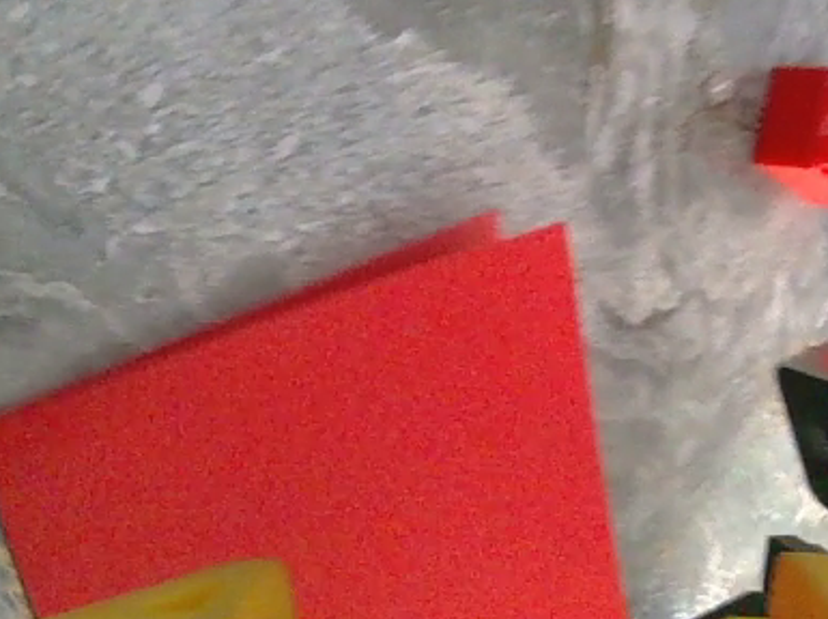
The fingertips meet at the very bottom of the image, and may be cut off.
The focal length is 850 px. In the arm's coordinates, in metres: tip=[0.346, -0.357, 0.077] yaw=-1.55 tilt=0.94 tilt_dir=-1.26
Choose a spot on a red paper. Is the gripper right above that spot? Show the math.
Red paper: at (383, 435)
Going straight down, the gripper lands at: (258, 484)
Error right in the picture ≈ 0.020 m
Error up in the picture ≈ 0.003 m
Picture right, in the arm's axes = (cos(yaw), sin(yaw)) = (cos(-1.55), sin(-1.55)) = (0.021, -1.000)
Picture up, in the arm's axes = (-sin(yaw), cos(yaw)) = (1.000, 0.021)
Move = error right × picture right + error up × picture up = 0.020 × (0.021, -1.000) + 0.003 × (1.000, 0.021) = (0.003, -0.020) m
Goal = tip + move = (0.346, -0.357) + (0.003, -0.020) = (0.349, -0.377) m
Length of the move = √(0.003² + (-0.020)²) = 0.02022 m
Lined up (within 0.02 m)? 0.02022 ≥ 0.02, so no
